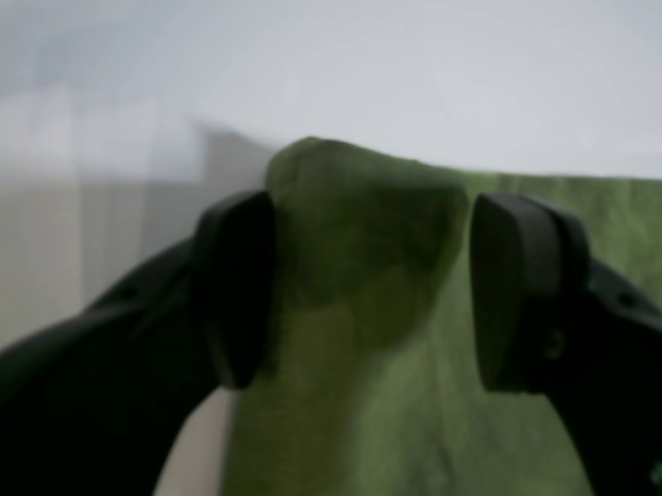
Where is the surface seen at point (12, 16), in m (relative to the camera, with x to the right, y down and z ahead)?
(-0.086, -0.063, 0.135)

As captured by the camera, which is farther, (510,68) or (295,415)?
(510,68)

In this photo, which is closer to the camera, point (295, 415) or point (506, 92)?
point (295, 415)

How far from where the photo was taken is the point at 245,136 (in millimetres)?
135

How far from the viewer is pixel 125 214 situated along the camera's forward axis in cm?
12.8

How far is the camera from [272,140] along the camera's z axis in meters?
0.136

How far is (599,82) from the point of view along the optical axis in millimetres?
150

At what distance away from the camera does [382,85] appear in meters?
0.142

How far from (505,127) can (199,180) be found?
9.5cm

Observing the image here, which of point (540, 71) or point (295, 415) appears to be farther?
point (540, 71)

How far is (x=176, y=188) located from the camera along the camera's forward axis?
0.131m

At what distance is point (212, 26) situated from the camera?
13.9 cm

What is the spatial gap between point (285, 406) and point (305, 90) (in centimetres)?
8.9

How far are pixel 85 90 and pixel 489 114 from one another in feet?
0.384

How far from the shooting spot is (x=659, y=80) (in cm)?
15.2

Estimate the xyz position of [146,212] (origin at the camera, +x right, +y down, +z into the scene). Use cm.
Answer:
(-4.9, -0.9, 12.9)

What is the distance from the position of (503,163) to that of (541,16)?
56mm

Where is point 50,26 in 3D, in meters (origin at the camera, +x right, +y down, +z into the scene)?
(-0.076, -0.060, 0.135)

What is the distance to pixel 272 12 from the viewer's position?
0.466 feet

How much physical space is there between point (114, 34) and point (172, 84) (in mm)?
21

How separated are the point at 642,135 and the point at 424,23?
0.084 m
